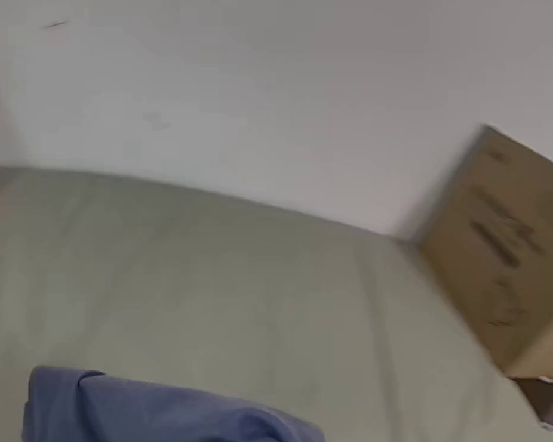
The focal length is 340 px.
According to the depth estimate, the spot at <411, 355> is six hundred one millimetres from the camera.
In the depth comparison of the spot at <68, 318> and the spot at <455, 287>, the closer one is the spot at <68, 318>.
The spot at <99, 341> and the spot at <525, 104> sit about one thousand three hundred seventeen millimetres from each other.
